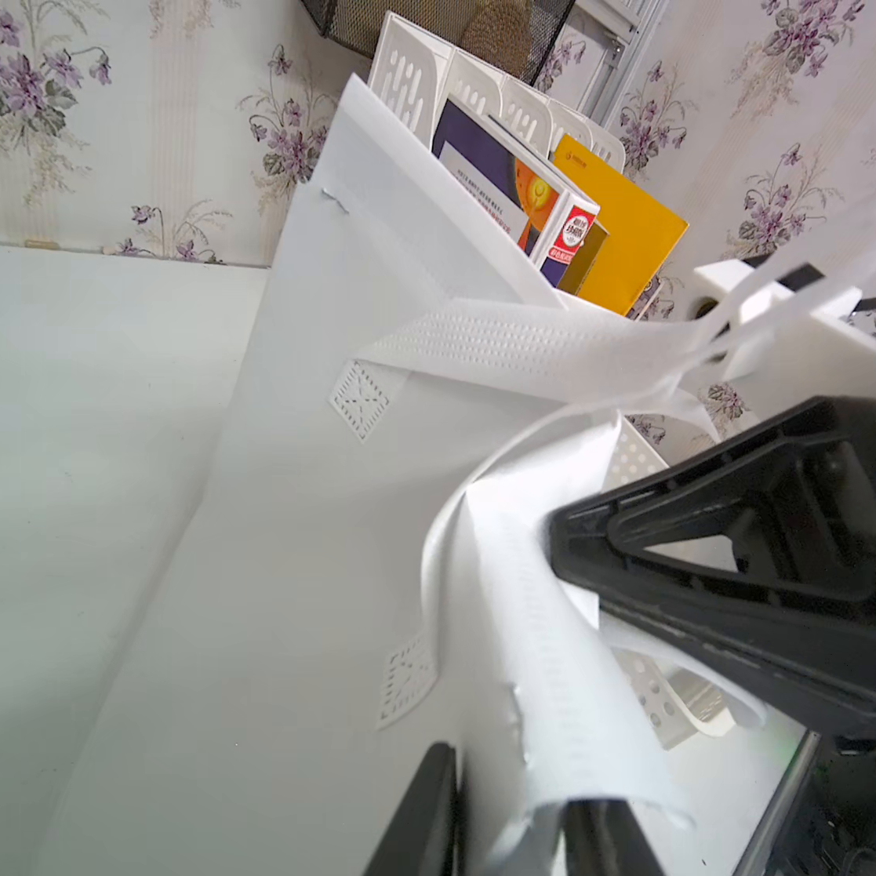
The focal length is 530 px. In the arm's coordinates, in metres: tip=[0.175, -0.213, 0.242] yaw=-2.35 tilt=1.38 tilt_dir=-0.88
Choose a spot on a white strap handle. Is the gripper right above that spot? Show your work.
White strap handle: pixel (543, 652)
Going straight down, the gripper lands at: (514, 762)
Error right in the image ≈ -0.005 m, ignoring height (the point only appears right of the landing spot because of the viewpoint)
Error up in the image ≈ 0.008 m
Image right, in the arm's axes = (cos(yaw), sin(yaw)) = (cos(-2.35), sin(-2.35)) = (-0.703, -0.711)
Image up, in the arm's axes = (-sin(yaw), cos(yaw)) = (0.711, -0.703)
Move = error right * image right + error up * image up = -0.005 * (-0.703, -0.711) + 0.008 * (0.711, -0.703) = (0.009, -0.002) m
New position = tip + move = (0.175, -0.213) + (0.009, -0.002) = (0.184, -0.215) m
Distance to move = sqrt(0.009^2 + (-0.002)^2) = 0.009 m
Lined up (within 0.02 m)? 0.009 < 0.02, so yes
